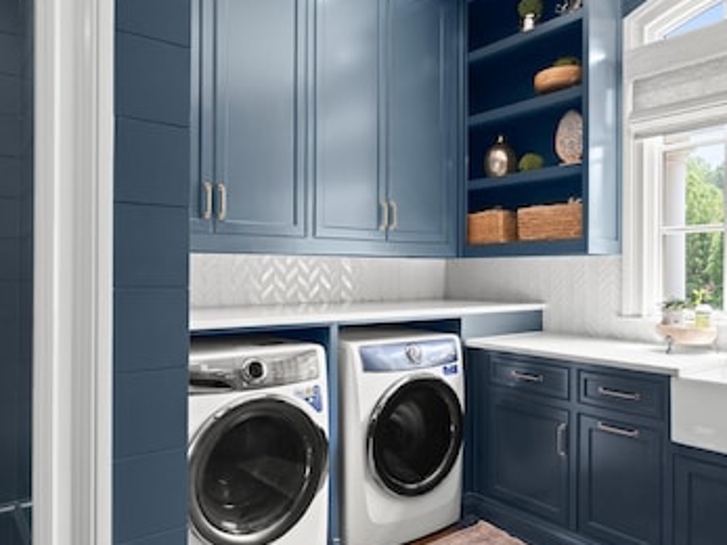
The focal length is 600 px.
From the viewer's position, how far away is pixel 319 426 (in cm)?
229

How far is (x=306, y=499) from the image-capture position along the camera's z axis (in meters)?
2.28

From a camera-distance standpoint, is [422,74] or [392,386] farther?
[422,74]

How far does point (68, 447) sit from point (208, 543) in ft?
2.99

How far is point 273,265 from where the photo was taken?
3.11 metres

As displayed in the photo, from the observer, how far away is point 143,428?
56.1 inches

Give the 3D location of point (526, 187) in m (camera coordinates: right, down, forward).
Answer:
(0.93, -0.48, 3.35)

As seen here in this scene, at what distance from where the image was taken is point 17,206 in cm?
248

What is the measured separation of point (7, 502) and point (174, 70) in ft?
6.62

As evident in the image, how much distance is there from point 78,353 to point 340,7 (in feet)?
7.34

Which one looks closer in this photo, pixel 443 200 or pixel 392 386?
pixel 392 386

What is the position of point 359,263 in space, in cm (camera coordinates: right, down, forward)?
(-1, -5, 341)

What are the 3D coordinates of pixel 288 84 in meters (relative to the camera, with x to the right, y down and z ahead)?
(-0.33, -0.85, 2.78)

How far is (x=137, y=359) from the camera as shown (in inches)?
55.5

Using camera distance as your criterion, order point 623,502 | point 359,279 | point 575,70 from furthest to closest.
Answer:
1. point 359,279
2. point 575,70
3. point 623,502

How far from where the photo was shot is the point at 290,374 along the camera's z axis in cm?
224

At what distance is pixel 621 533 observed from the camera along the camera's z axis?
2.25 meters

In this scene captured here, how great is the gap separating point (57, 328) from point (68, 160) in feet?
1.17

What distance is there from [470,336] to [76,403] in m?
1.89

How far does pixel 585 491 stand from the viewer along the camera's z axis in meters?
2.39

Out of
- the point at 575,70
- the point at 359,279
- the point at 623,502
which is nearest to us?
the point at 623,502

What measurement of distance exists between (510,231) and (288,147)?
126cm
